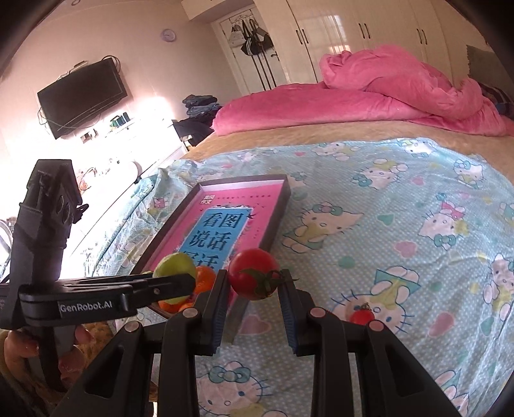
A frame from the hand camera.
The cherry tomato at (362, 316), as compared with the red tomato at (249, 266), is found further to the right in the image.
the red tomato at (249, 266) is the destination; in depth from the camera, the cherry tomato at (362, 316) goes closer
